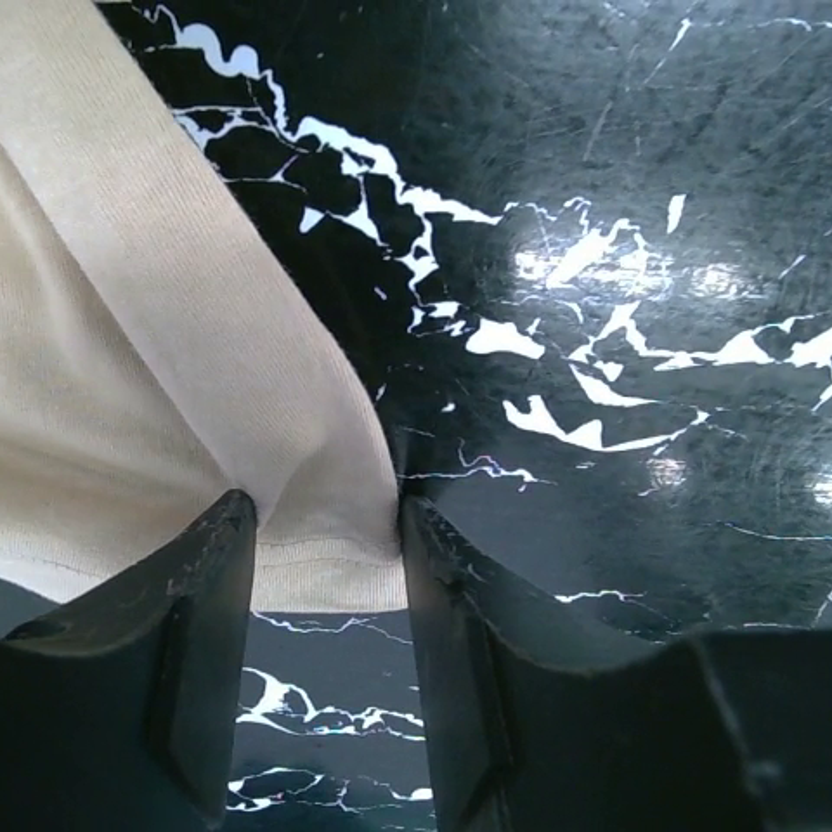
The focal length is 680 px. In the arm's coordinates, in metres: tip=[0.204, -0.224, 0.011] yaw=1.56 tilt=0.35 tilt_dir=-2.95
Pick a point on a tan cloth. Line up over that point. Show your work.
Tan cloth: at (45, 345)
Going straight down, the gripper lands at: (333, 510)
Offset right in the picture ≈ -0.057 m
Offset up in the picture ≈ 0.037 m
Picture right, in the arm's axes = (cos(yaw), sin(yaw)) = (cos(1.56), sin(1.56)) = (0.011, 1.000)
Picture up, in the arm's axes = (-sin(yaw), cos(yaw)) = (-1.000, 0.011)
Move = offset right × picture right + offset up × picture up = -0.057 × (0.011, 1.000) + 0.037 × (-1.000, 0.011) = (-0.038, -0.057) m
Target = tip + move = (0.204, -0.224) + (-0.038, -0.057) = (0.166, -0.281) m
Distance to move = √((-0.038)² + (-0.057)²) = 0.069 m
Lined up to begin with (within 0.02 m)? 0.069 ≥ 0.02, so no
